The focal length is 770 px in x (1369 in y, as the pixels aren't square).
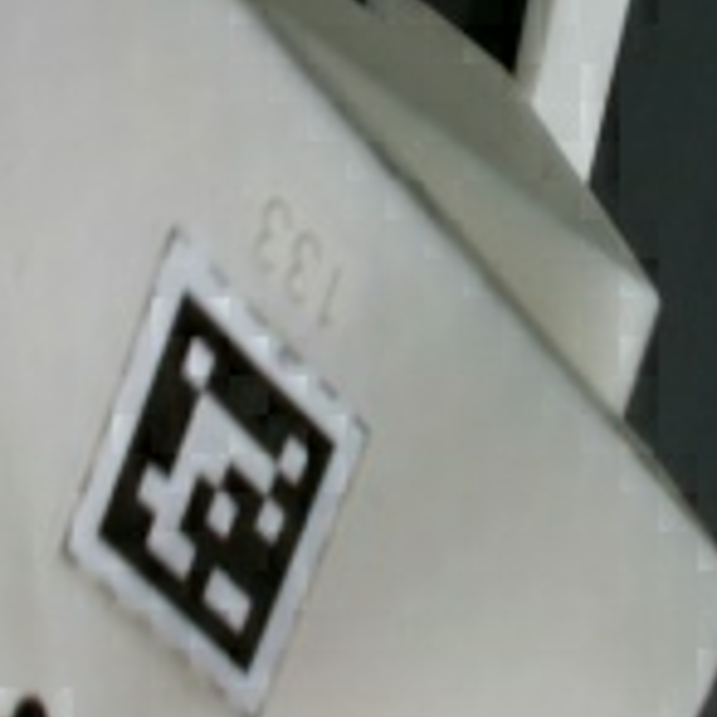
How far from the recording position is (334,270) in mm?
85

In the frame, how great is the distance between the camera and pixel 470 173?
113 millimetres

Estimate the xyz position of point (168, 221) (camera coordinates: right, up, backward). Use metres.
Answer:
(-0.020, 0.008, -0.084)

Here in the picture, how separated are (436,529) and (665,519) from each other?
0.090 feet

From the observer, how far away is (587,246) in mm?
116

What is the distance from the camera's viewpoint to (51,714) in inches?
3.69

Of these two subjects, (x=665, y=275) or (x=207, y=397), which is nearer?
(x=207, y=397)

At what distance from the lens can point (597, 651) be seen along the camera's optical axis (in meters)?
0.093

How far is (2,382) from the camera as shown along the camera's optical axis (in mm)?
86

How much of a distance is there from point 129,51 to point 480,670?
56mm

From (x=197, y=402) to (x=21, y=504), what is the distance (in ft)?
0.069

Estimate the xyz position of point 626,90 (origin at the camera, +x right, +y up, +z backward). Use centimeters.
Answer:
(8.8, 4.9, -24.9)

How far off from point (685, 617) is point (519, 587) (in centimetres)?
2.1

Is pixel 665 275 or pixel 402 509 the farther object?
pixel 665 275

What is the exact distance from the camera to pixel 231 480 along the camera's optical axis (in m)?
0.089

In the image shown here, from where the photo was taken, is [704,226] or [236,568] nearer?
[236,568]

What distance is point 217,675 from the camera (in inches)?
3.68

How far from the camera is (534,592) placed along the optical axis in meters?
0.092

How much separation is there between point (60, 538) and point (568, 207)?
0.082 m

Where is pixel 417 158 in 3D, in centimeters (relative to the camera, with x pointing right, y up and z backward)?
(0.8, 1.6, -11.1)

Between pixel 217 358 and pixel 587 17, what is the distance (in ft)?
0.520
